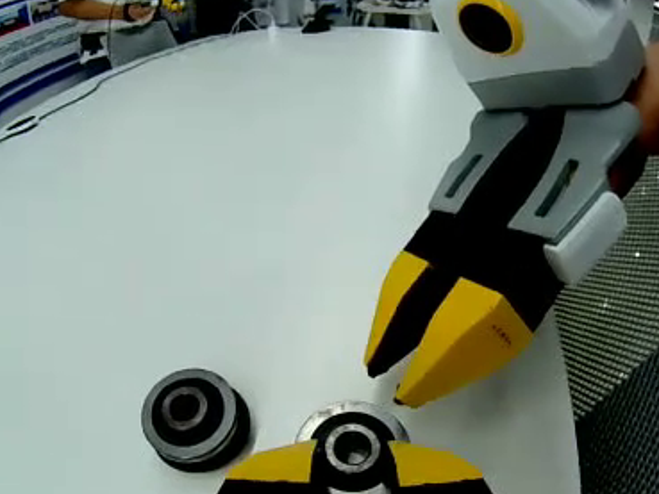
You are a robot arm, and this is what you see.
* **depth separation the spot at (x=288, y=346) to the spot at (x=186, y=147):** 20.8 cm
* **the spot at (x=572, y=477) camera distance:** 11.2 cm
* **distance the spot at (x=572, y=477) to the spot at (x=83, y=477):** 21.2 cm
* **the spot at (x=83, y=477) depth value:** 11.7 cm
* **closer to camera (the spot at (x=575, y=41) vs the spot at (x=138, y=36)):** The spot at (x=575, y=41)
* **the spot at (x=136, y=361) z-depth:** 17.0 cm
